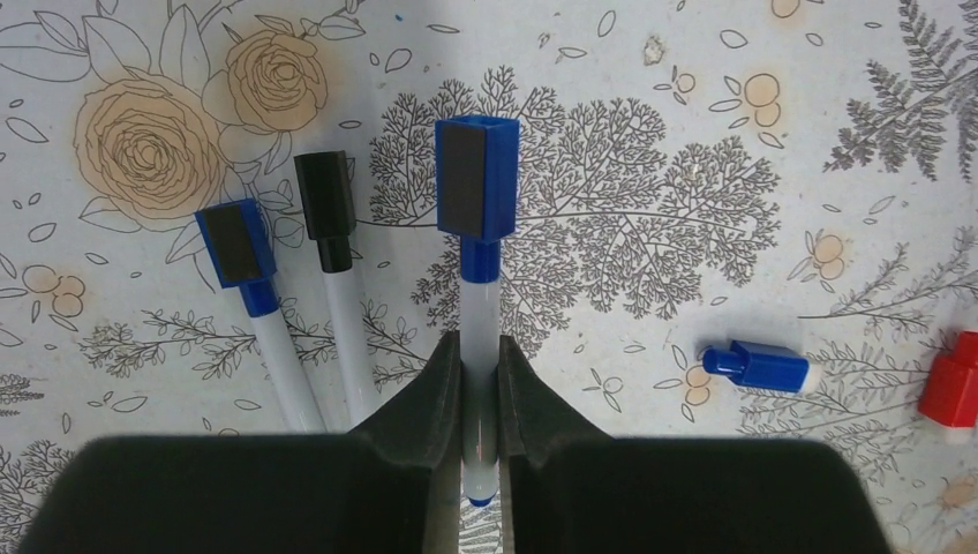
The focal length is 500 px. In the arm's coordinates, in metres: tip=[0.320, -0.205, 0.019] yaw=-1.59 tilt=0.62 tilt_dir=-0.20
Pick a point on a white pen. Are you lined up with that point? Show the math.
White pen: at (232, 230)
Spot straight below the gripper: (479, 328)
Offset right in the picture ≈ -0.069 m
Offset up in the picture ≈ 0.036 m
Picture right, in the arm's axes = (cos(yaw), sin(yaw)) = (cos(-1.59), sin(-1.59)) = (-0.019, -1.000)
Picture up, in the arm's axes = (-sin(yaw), cos(yaw)) = (1.000, -0.019)
Move = offset right · picture right + offset up · picture up = -0.069 · (-0.019, -1.000) + 0.036 · (1.000, -0.019) = (0.037, 0.068) m
Goal = tip + move = (0.320, -0.205) + (0.037, 0.068) = (0.357, -0.137) m
Distance to move = √(0.037² + 0.068²) = 0.077 m
Lined up (within 0.02 m)? 0.077 ≥ 0.02, so no
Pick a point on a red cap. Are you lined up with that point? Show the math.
Red cap: at (948, 401)
Spot straight below the gripper: (479, 328)
Offset right in the picture ≈ 0.172 m
Offset up in the picture ≈ -0.032 m
Picture right, in the arm's axes = (cos(yaw), sin(yaw)) = (cos(-1.59), sin(-1.59)) = (-0.019, -1.000)
Picture up, in the arm's axes = (-sin(yaw), cos(yaw)) = (1.000, -0.019)
Move = offset right · picture right + offset up · picture up = 0.172 · (-0.019, -1.000) + (-0.032) · (1.000, -0.019) = (-0.035, -0.171) m
Goal = tip + move = (0.320, -0.205) + (-0.035, -0.171) = (0.285, -0.376) m
Distance to move = √((-0.035)² + (-0.171)²) = 0.175 m
Lined up (within 0.02 m)? 0.175 ≥ 0.02, so no
